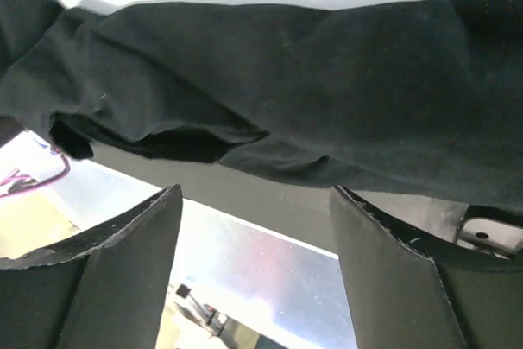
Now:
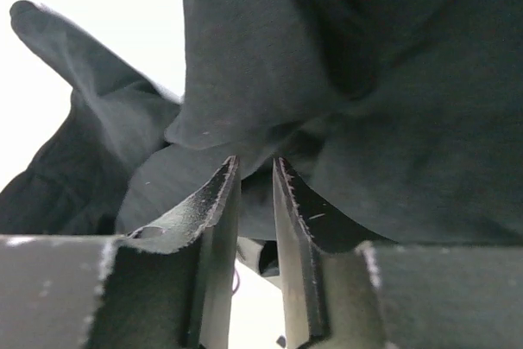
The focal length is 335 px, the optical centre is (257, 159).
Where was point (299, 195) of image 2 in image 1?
on the gripper
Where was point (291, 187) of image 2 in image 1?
on the gripper
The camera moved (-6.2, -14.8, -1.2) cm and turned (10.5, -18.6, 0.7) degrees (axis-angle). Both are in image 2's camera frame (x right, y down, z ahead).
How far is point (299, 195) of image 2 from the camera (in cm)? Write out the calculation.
Same point in image 1: it moves with the camera, so can't triangulate
Depth ≈ 10.0 cm
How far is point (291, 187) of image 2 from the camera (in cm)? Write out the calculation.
Same point in image 1: it moves with the camera, so can't triangulate
Depth ≈ 10.6 cm
